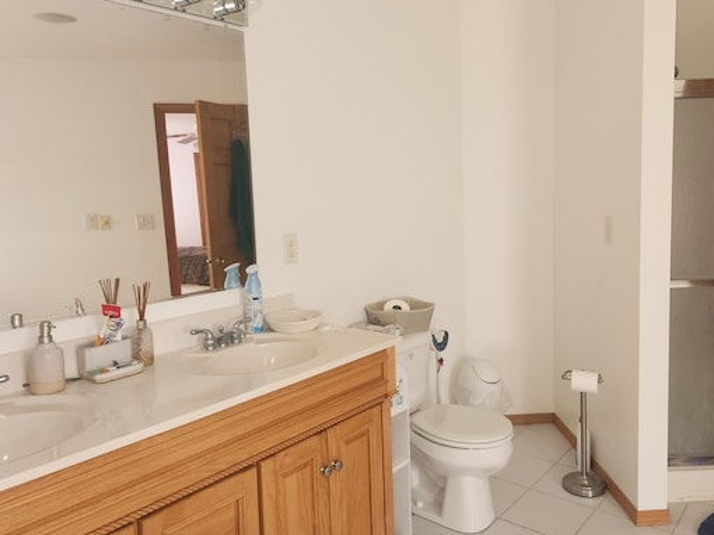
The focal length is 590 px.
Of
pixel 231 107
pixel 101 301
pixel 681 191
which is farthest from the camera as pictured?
pixel 681 191

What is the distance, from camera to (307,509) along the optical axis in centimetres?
167

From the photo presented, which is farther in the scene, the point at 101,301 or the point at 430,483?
the point at 430,483

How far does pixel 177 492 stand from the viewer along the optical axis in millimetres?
1345

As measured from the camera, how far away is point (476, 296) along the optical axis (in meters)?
3.21

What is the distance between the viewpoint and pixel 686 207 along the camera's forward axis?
2.40 m

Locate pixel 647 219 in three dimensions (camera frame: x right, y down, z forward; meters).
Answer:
(1.09, -0.18, 2.18)

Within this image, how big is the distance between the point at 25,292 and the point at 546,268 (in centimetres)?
250

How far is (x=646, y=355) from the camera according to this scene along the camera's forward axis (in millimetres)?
2239

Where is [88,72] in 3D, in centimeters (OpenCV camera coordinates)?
(-76, -55, 167)

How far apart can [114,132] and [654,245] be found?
1919 millimetres

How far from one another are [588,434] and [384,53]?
1982mm

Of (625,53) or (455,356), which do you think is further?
(455,356)

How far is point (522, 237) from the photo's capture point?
10.4 ft

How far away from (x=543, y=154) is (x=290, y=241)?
1.61m

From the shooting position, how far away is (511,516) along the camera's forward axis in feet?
8.01

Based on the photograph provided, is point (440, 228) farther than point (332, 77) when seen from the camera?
Yes

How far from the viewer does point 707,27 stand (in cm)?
301

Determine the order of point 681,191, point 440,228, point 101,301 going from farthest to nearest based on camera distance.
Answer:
point 440,228 → point 681,191 → point 101,301

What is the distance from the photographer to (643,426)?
2.28 metres

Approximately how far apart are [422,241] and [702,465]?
155cm

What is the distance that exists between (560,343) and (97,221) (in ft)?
7.91

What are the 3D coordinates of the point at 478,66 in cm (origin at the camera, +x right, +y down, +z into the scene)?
(64, -106, 306)
